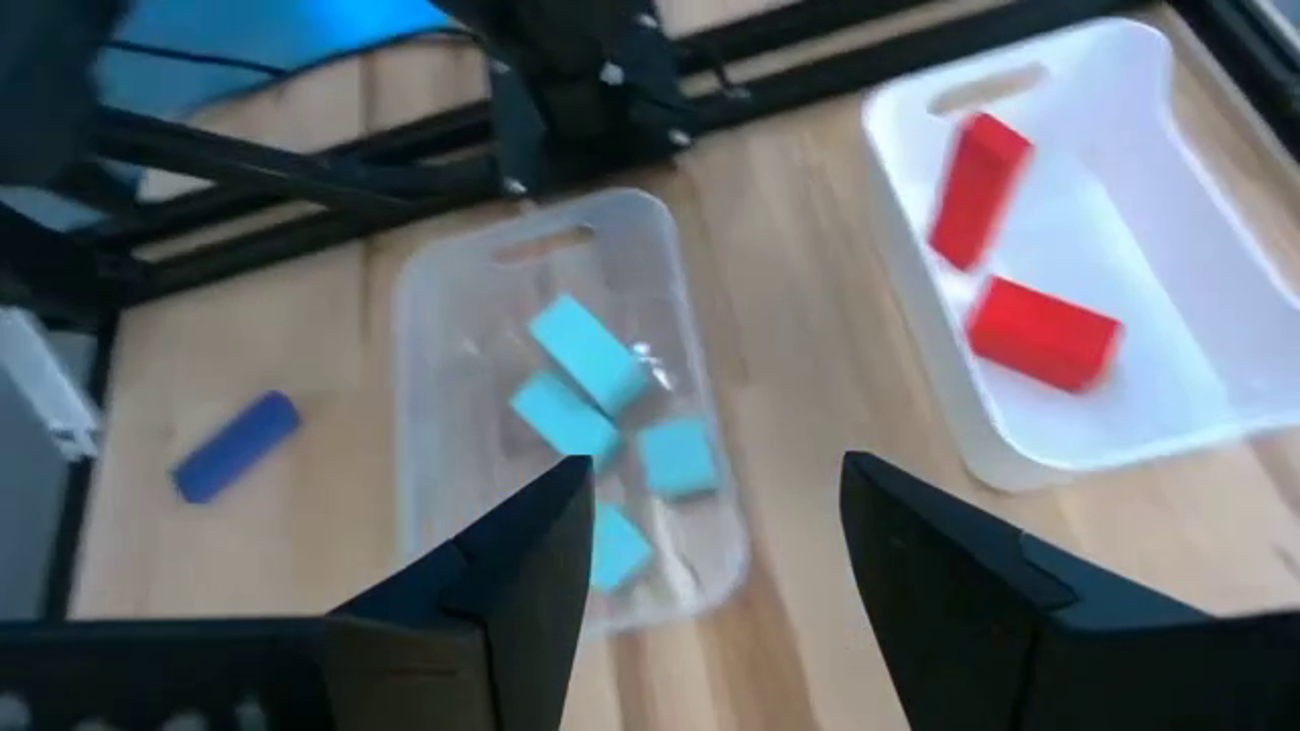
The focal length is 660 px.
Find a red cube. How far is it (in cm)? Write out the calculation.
Position in the image: (1036, 334)
Edge pixels: (1027, 374), (1055, 298)
Apparent span = sqrt((1055 - 1027)**2 + (374 - 298)**2) = 81 px
Real span ~ 3.9 cm
Depth = focal length * real span / apparent span = 660 * 3.9 / 81 = 31.8 cm
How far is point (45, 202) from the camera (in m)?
0.44
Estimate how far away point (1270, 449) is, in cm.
29.8
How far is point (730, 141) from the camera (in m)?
0.42
